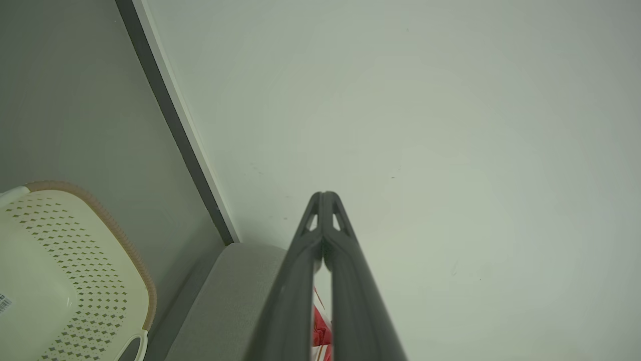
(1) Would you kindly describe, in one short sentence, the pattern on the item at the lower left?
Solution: It has rows of small holes across its surface.
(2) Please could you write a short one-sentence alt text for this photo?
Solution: A grey gripper points towards a pale wall, with a cream basket at the left and a bit of red near the bottom.
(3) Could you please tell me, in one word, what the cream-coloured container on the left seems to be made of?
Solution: Plastic
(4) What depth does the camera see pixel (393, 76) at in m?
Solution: Around 0.550 m
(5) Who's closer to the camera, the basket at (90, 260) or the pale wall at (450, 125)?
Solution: The basket
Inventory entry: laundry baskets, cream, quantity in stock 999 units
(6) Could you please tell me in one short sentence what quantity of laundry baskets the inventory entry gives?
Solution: The inventory entry gives 999 units of laundry baskets in stock.
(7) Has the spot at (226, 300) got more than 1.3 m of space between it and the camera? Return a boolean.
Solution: False
